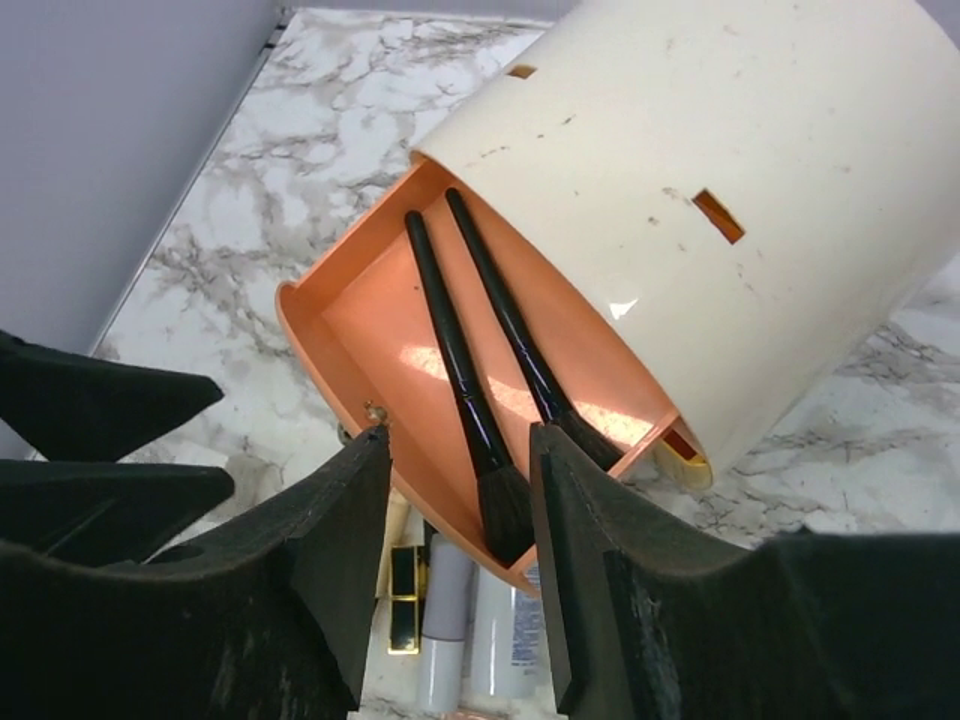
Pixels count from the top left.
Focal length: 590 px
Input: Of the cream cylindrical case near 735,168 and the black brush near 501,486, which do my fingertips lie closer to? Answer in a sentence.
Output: The black brush is the nearer one.
